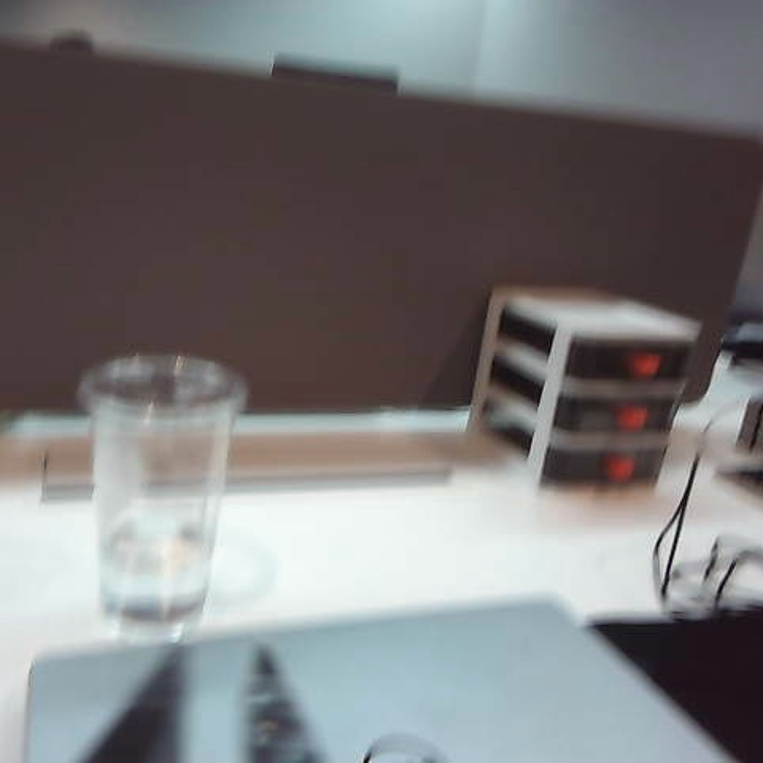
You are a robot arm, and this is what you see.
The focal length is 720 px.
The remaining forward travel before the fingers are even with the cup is 25 cm.
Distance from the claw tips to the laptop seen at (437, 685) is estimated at 32 cm.
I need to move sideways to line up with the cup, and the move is 7 cm left.
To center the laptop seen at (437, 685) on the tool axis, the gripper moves 8 cm right and 24 cm down.
